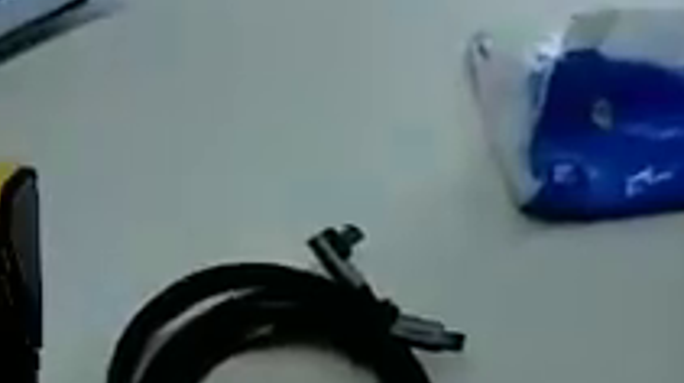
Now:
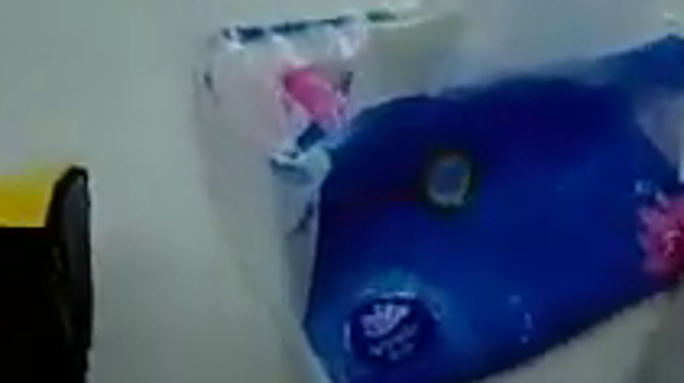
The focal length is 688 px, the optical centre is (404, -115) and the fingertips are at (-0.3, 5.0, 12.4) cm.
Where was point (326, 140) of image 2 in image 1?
[549, 61]
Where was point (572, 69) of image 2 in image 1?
[670, 66]
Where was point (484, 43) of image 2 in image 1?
[624, 39]
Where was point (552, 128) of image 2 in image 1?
[659, 97]
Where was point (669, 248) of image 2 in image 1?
out of view
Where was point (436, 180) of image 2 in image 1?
[595, 110]
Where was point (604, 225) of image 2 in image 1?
out of view
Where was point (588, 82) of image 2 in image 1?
[679, 75]
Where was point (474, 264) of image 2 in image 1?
[614, 159]
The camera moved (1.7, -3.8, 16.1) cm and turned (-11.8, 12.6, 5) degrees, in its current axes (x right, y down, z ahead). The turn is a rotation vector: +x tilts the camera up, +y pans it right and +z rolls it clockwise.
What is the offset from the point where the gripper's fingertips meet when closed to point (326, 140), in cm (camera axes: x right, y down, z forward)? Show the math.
Same point in image 1: (549, 61)
Lens distortion: large, but it mostly cancels out here
Corrected for the turn = (549, 61) rotated by (11.8, -12.6, -5) degrees = (401, -93)
Disparity in y = -93 - 140 = -233 px
Pixels from centre = -93 - (-115) = 22 px
Depth = (focal length * move down - pixels from centre * move ahead) / disparity = (688 * (-3.8) - 22 * 16.1) / (-233) = (-2614.4 - 354.2) / (-233) = -2968.6 / (-233) = 12.7 cm
Right of the camera ≈ -1.5 cm
Down from the camera ≈ 5.0 cm
From the fingertips = (right, down, depth) - fingertips = (-1.5, 5.0, 12.7) - (-0.3, 5.0, 12.4) = (-1.2, 0.0, 0.3) cm
Would closing now pinch that exact spot? yes
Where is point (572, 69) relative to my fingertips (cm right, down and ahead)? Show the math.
Same point in image 1: (670, 66)
Lens distortion: large, but it mostly cancels out here
Corrected for the turn = (670, 66) rotated by (11.8, -12.6, -5) degrees = (510, -101)
Disparity in y = -101 - 69 = -170 px
Pixels from centre = -101 - (-115) = 14 px
Depth = (focal length * move down - pixels from centre * move ahead) / disparity = (688 * (-3.8) - 14 * 16.1) / (-170) = (-2614.4 - 225.4) / (-170) = -2839.8 / (-170) = 16.7 cm
Right of the camera ≈ 4.3 cm
Down from the camera ≈ 4.7 cm
From the fingertips = (right, down, depth) - fingertips = (4.3, 4.7, 16.7) - (-0.3, 5.0, 12.4) = (4.6, -0.3, 4.3) cm
Would closing now pinch that exact spot? no
